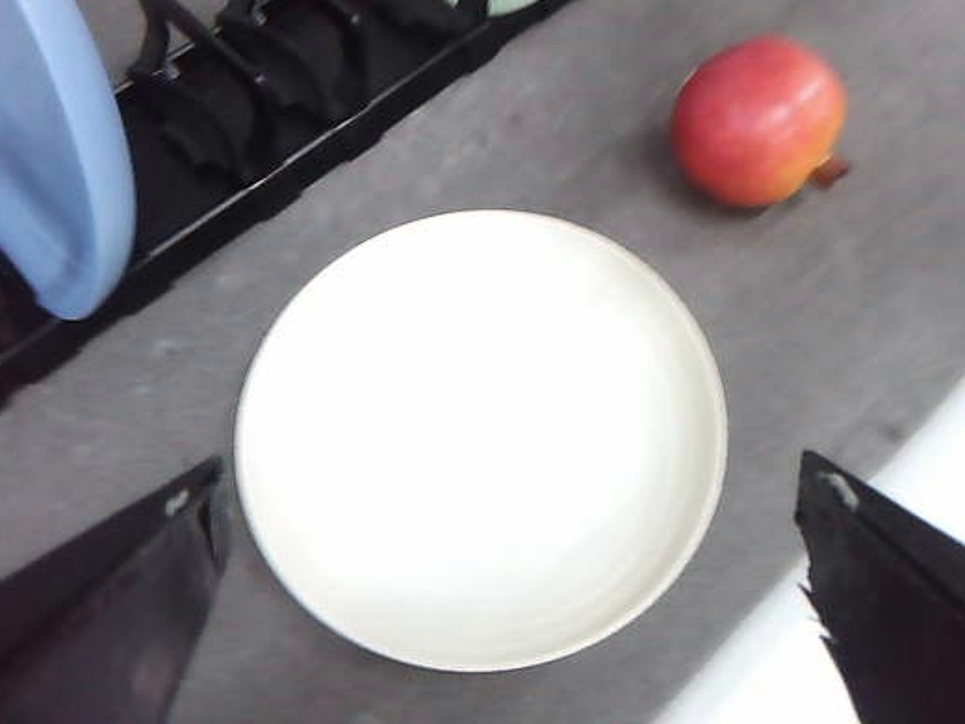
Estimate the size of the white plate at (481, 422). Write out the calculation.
Real size: about 20.7 cm
Edge pixels: (236, 441), (724, 441)
Size in pixels = 724 - 236 = 488 px
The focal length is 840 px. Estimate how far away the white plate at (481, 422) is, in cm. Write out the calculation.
Depth = focal length * real size / size in pixels = 840 * 20.7 / 488 = 35.6 cm
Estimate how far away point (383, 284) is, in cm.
40.2
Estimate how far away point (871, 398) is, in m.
0.392
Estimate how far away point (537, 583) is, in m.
0.340
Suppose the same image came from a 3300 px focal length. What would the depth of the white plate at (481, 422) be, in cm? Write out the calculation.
Depth = focal length * real size / size in pixels = 3300 * 20.7 / 488 = 140.0 cm
